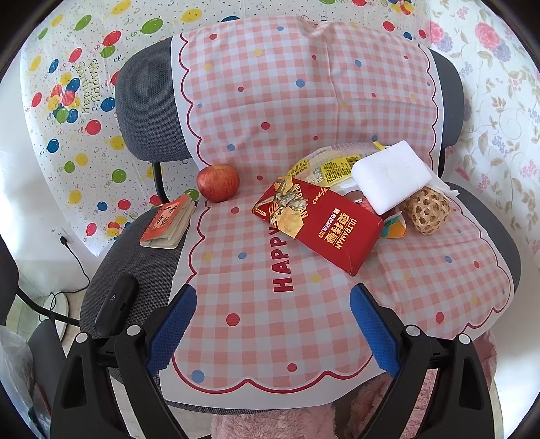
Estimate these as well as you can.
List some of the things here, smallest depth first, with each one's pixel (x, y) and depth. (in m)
1. pink checkered tablecloth: [273, 324], 0.203 m
2. white rectangular block: [386, 177], 0.218 m
3. woven rattan ball: [427, 208], 0.238 m
4. small red book: [344, 232], 0.238 m
5. small red book: [165, 230], 0.291 m
6. yellow plastic package: [331, 166], 0.295 m
7. gray office chair: [150, 127], 0.320 m
8. red apple: [217, 183], 0.356 m

